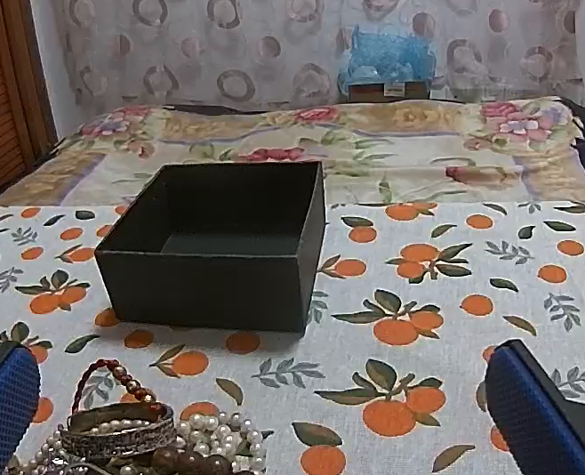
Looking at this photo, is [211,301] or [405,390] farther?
[211,301]

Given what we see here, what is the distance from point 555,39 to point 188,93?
1553 millimetres

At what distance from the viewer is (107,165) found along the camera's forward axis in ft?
4.234

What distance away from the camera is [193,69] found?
2.214 metres

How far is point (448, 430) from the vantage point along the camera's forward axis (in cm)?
25.7

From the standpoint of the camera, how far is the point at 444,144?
1292 millimetres

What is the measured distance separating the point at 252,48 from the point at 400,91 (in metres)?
0.642

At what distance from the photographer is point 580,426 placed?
3.09 inches

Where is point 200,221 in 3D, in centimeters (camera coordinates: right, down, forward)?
(-7.4, -1.2, 43.7)

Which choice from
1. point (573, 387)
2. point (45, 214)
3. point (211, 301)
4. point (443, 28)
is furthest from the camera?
point (443, 28)

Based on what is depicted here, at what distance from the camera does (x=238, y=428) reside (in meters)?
0.268

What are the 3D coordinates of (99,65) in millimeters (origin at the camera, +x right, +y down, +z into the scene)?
(-858, -757, 2244)

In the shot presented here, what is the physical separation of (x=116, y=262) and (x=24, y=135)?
1271 millimetres

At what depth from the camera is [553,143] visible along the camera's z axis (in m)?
1.243

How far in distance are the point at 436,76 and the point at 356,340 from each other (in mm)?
1961

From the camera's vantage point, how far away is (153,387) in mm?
300

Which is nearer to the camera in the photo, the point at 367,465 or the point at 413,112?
the point at 367,465
